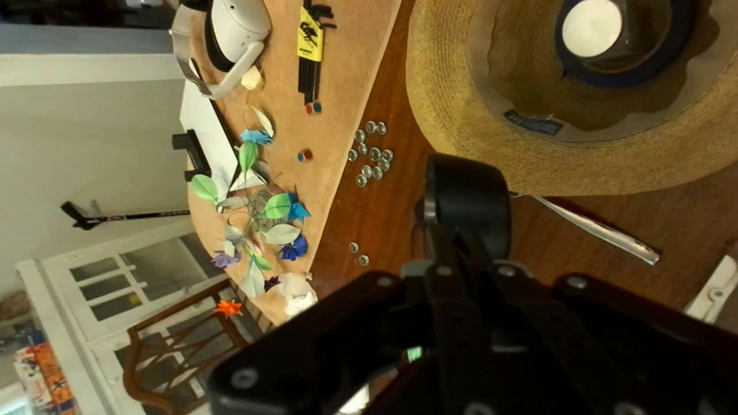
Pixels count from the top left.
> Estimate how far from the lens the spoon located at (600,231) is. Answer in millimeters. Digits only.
457
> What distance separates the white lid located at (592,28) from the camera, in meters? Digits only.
0.323
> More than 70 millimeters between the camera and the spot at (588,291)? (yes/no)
Yes.
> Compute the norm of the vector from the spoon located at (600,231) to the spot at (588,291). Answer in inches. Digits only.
15.3
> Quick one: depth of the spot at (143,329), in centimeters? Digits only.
189.7
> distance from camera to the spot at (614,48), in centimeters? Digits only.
32.8
